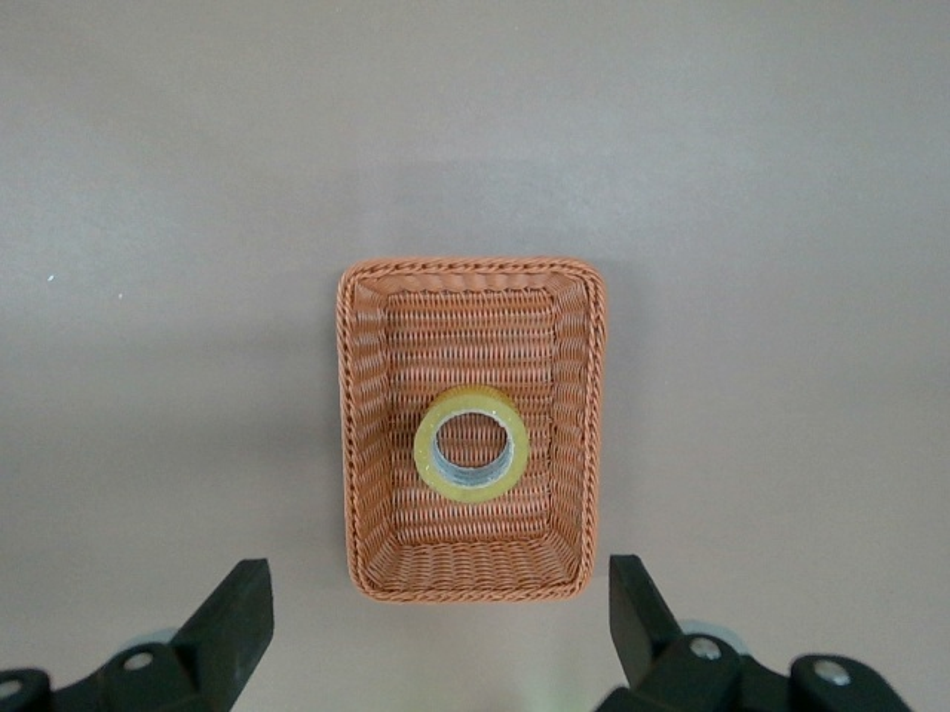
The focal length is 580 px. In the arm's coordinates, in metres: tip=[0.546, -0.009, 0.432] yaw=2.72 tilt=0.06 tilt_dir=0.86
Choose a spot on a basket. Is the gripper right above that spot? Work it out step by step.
Basket: pixel (426, 327)
Where the gripper would land: (470, 345)
Gap right in the image ≈ -0.044 m
Gap up in the image ≈ 0.018 m
Image right, in the arm's axes = (cos(yaw), sin(yaw)) = (cos(2.72), sin(2.72)) = (-0.912, 0.409)
Image up, in the arm's axes = (-sin(yaw), cos(yaw)) = (-0.409, -0.912)
Move = gap right × image right + gap up × image up = -0.044 × (-0.912, 0.409) + 0.018 × (-0.409, -0.912) = (0.033, -0.034) m
New position = tip + move = (0.546, -0.009) + (0.033, -0.034) = (0.579, -0.043) m
Distance to move = √(0.033² + (-0.034)²) = 0.047 m
Lined up (within 0.02 m)? 0.047 ≥ 0.02, so no
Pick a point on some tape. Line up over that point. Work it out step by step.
Tape: pixel (483, 482)
Where the gripper would land: (470, 345)
Gap right in the image ≈ 0.011 m
Gap up in the image ≈ -0.132 m
Image right, in the arm's axes = (cos(yaw), sin(yaw)) = (cos(2.72), sin(2.72)) = (-0.912, 0.409)
Image up, in the arm's axes = (-sin(yaw), cos(yaw)) = (-0.409, -0.912)
Move = gap right × image right + gap up × image up = 0.011 × (-0.912, 0.409) + (-0.132) × (-0.409, -0.912) = (0.044, 0.125) m
New position = tip + move = (0.546, -0.009) + (0.044, 0.125) = (0.590, 0.116) m
Distance to move = √(0.044² + 0.125²) = 0.133 m
Lined up before moving (within 0.02 m)? 0.133 ≥ 0.02, so no
